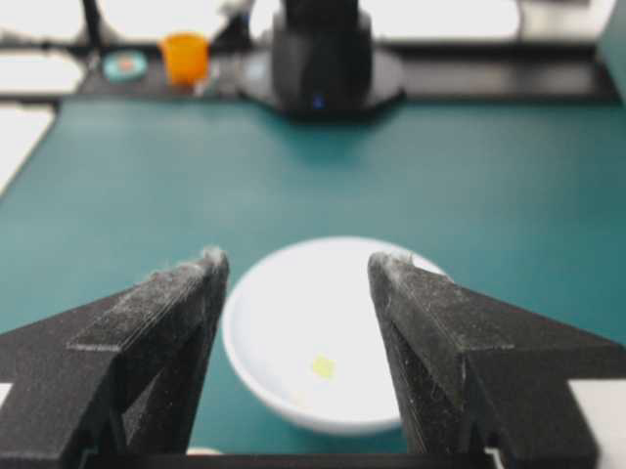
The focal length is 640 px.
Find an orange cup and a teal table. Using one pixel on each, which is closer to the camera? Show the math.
Orange cup: pixel (187, 58), depth ≈ 78.4 cm
Teal table: pixel (509, 187), depth ≈ 62.4 cm
Comparison: 62.4 < 78.4
Closer: teal table
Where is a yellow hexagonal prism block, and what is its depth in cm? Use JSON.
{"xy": [323, 366], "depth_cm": 42.3}
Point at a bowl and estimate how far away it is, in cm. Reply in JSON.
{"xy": [294, 392], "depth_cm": 40.9}
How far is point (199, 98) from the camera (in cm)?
77.1
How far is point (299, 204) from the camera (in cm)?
60.3
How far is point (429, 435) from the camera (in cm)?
12.1
